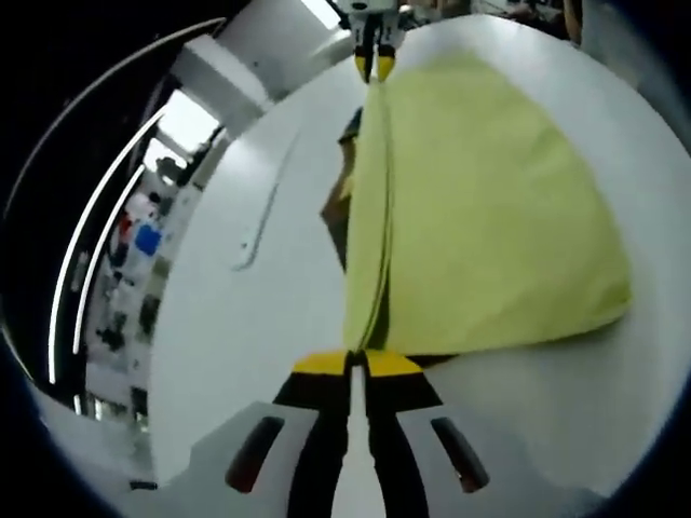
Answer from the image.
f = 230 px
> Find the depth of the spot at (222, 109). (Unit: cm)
approximately 309.9 centimetres
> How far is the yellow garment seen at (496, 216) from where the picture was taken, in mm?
approximately 115 millimetres
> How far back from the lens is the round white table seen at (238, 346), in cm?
approximately 22.0 centimetres
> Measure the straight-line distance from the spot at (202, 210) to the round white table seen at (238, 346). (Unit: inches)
approximately 24.0 inches
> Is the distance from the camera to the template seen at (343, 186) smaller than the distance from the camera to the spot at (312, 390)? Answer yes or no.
no
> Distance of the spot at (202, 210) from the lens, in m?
approximately 0.633 metres
